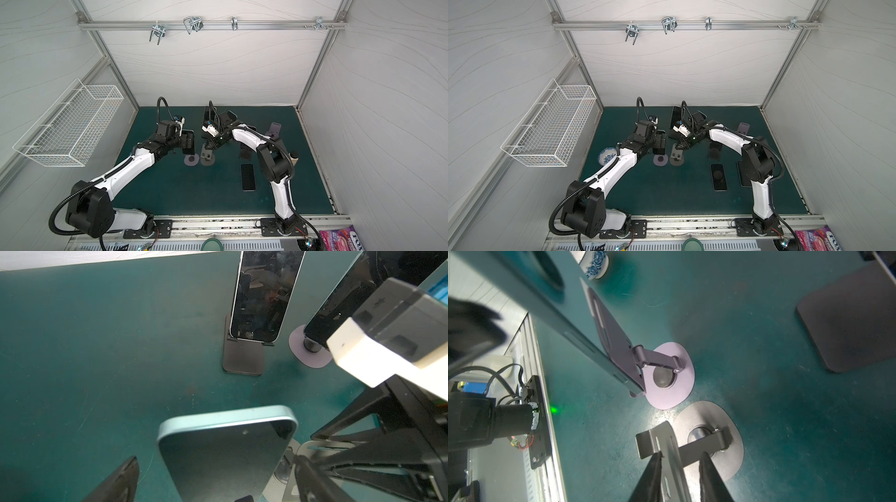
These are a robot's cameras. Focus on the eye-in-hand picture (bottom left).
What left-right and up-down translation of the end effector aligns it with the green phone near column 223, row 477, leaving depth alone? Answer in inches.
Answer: 0.2 to the right and 1.0 down
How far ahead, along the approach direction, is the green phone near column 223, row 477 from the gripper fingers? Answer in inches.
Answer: 0.5
